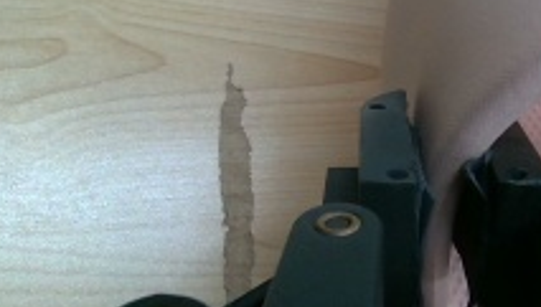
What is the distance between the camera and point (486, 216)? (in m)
About 0.077 m
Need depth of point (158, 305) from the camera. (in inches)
About 2.6 in
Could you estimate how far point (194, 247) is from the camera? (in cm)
About 15.6 cm
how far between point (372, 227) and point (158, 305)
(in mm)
About 27 mm
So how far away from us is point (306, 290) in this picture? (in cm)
About 6.3 cm
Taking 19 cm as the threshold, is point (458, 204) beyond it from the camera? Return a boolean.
False
